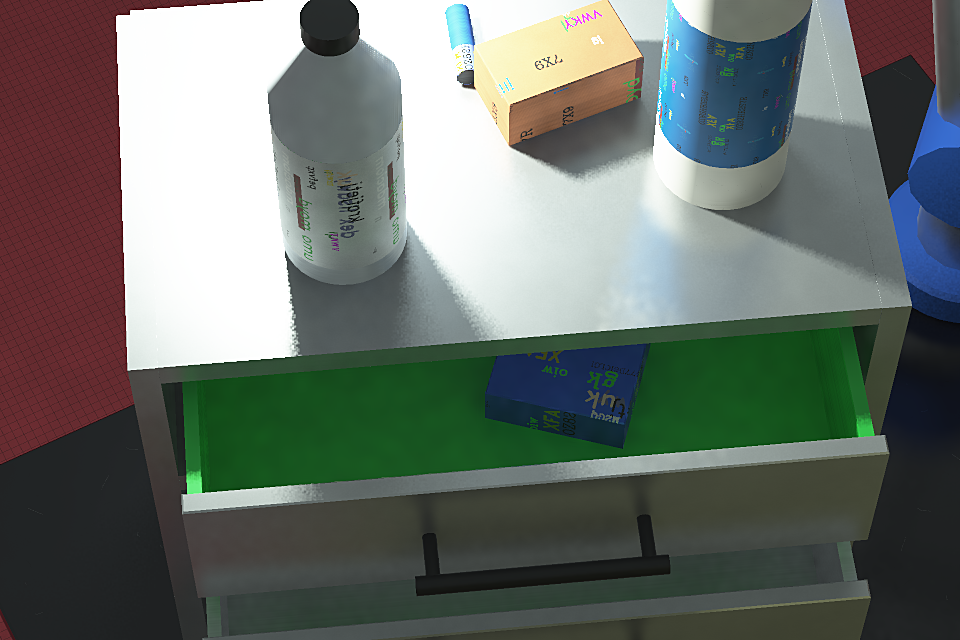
From the lens, the spot at pixel x=937, y=226 is about 2.02 m away.
The actual distance between the bottle seen at x=338, y=148 and the battery seen at x=461, y=42 is close to 0.21 m.
The estimated depth of the battery seen at x=461, y=42 from the camera is 1.56 m.
The spot at pixel x=927, y=88 lies at a distance from the box seen at x=569, y=391 of about 0.74 m.
The spot at pixel x=829, y=269 and the spot at pixel x=222, y=99 sit about 0.36 m from each other.
Comparing the spot at pixel x=207, y=0 and the box seen at x=569, y=391, the more distant object is the spot at pixel x=207, y=0.
